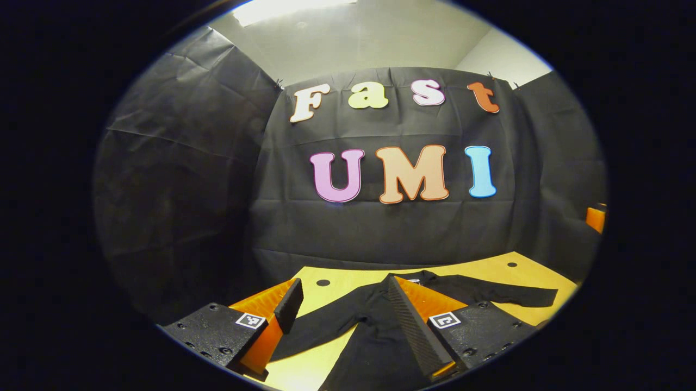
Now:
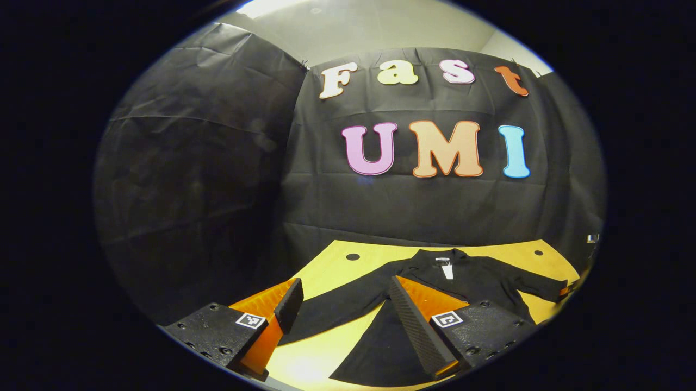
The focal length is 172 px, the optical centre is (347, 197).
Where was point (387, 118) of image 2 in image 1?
[355, 144]
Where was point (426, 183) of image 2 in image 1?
[392, 208]
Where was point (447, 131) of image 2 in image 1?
[413, 156]
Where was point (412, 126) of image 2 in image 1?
[379, 152]
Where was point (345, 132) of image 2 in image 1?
[313, 159]
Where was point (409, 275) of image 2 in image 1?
[379, 299]
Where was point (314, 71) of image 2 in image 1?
[287, 91]
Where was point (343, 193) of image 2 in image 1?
[311, 219]
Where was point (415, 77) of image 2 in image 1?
[385, 100]
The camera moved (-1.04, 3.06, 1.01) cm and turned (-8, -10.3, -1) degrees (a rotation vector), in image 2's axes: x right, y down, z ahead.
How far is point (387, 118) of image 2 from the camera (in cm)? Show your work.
Match in image 1: (355, 144)
Lens distortion: too large to triangulate
Estimated depth: about 79.4 cm
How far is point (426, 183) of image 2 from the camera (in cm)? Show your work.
Match in image 1: (392, 208)
Lens distortion: small
With the camera's turn undone = (392, 208) rotated by (8, 10.3, 1) degrees = (427, 185)
Parallax in y = 185 - 183 = 2 px, too small to triangulate
Estimated depth: about 74.4 cm
